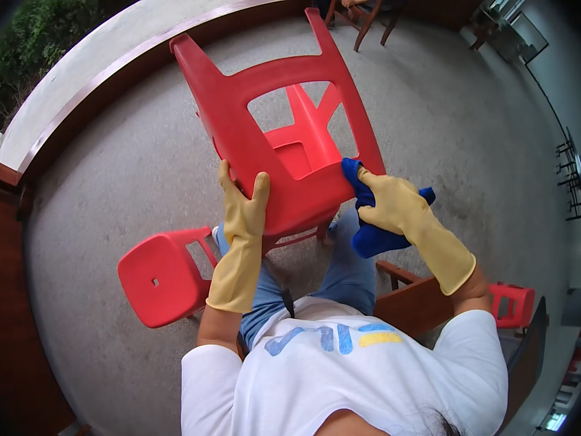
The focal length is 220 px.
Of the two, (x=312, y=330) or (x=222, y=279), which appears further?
(x=222, y=279)

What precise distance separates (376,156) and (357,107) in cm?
10.6

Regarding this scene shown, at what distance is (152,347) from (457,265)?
1.492 m

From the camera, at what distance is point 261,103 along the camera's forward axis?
1.286 metres

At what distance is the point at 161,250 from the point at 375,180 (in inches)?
25.60

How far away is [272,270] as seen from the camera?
1135 millimetres

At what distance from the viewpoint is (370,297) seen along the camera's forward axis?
23.54 inches

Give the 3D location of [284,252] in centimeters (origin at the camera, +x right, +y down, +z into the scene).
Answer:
(-2.9, 17.9, 114.5)

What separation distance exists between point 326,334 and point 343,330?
0.084 ft

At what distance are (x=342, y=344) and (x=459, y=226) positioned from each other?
1.681 metres

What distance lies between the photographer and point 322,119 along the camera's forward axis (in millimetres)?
648

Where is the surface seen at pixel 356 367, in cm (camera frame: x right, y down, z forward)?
(7.3, 16.4, 19.8)

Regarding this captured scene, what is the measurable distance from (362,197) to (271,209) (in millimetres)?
155

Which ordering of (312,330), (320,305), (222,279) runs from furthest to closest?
(320,305) > (222,279) > (312,330)

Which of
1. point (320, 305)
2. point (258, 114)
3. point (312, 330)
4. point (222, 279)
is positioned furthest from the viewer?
point (258, 114)

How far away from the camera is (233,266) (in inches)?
14.05

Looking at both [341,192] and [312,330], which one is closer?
[312,330]

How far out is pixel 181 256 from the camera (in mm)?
642

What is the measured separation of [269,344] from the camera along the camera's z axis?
27.8cm

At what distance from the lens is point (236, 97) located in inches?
13.27

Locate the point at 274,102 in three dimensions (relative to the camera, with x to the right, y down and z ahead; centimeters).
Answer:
(-10.1, -74.1, 129.2)

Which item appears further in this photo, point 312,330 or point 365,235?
point 365,235

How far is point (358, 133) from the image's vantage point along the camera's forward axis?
0.386 meters
